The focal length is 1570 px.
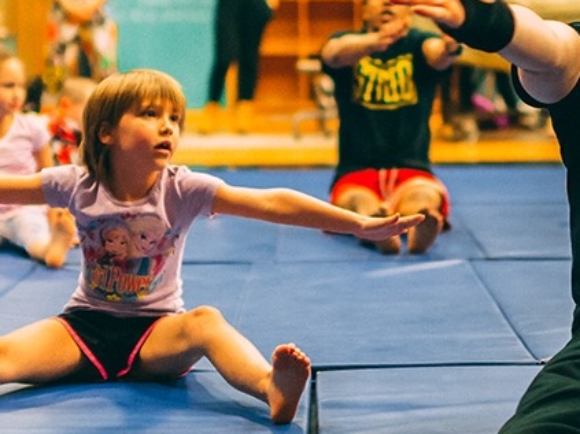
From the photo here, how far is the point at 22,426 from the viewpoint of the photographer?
3.23 metres

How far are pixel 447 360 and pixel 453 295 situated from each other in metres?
1.02

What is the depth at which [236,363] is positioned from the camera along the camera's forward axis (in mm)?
3398

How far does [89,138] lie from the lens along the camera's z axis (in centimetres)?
362

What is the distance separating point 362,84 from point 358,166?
1.09 feet

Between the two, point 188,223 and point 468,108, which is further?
point 468,108

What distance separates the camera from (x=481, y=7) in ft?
8.52

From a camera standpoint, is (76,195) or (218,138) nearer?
(76,195)

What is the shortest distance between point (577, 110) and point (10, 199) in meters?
1.36

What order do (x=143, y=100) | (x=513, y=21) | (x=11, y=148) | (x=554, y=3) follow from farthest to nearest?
(x=554, y=3) → (x=11, y=148) → (x=143, y=100) → (x=513, y=21)

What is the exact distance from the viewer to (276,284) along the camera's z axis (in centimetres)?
507

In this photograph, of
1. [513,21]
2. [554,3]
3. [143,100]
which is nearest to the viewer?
[513,21]

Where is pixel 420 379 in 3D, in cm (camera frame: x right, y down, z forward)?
(30, 37, 358)

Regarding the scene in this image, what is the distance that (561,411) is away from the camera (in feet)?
8.45

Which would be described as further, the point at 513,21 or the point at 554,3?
the point at 554,3

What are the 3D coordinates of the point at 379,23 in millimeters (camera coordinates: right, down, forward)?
(337, -729, 5888)

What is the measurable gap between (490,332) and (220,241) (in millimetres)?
2134

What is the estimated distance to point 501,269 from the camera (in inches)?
210

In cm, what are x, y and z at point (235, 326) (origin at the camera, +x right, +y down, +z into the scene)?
(-15, 30, 436)

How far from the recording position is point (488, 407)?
10.9ft

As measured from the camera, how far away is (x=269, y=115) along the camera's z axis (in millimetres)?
14701

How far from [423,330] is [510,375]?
61 centimetres

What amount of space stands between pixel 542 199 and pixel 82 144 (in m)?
4.34
